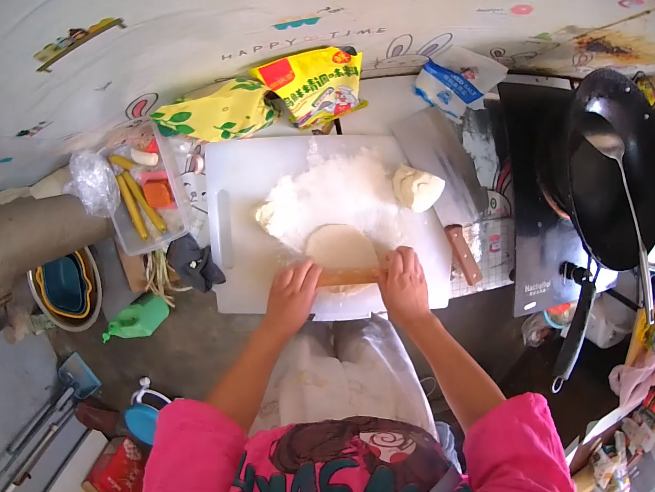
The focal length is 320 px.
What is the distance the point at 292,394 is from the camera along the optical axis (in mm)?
429

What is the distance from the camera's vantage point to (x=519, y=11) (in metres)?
0.246

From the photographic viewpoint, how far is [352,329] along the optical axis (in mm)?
731

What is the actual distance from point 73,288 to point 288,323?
785 millimetres

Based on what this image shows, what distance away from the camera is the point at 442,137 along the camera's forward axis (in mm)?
525

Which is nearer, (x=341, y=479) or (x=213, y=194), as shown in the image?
(x=341, y=479)

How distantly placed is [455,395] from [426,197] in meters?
0.307

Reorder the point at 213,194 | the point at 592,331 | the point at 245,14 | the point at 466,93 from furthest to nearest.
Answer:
the point at 592,331 > the point at 213,194 > the point at 466,93 > the point at 245,14

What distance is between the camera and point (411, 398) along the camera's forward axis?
17.41 inches

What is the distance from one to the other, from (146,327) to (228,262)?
74.7cm

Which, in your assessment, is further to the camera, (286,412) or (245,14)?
(286,412)

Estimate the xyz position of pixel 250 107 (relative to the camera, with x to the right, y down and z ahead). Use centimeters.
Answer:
(-9.6, -17.6, 37.7)

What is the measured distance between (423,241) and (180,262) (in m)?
0.446

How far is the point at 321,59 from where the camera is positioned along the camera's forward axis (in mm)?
364

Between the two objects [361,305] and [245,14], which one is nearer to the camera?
[245,14]

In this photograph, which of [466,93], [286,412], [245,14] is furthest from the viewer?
[466,93]

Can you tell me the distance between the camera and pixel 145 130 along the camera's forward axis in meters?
0.477

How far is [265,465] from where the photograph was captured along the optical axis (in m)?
0.264

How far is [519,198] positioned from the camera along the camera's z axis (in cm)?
48.4

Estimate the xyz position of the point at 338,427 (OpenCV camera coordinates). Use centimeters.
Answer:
(1.3, 18.7, 29.8)

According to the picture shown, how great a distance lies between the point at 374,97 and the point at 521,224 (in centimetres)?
33.9

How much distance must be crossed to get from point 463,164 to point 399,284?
250mm

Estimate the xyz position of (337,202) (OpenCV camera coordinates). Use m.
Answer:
(0.016, -0.072, 0.541)
